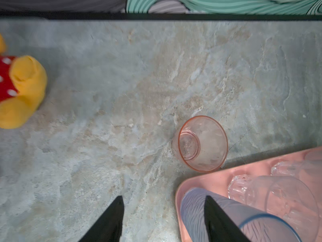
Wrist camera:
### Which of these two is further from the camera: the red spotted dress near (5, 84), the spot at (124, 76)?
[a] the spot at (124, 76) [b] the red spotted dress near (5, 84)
a

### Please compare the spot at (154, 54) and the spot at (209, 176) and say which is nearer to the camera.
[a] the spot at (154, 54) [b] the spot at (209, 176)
b

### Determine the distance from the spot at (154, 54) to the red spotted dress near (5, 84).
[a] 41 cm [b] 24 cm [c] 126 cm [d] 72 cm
b

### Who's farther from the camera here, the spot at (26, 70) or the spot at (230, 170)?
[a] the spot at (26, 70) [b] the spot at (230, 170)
b

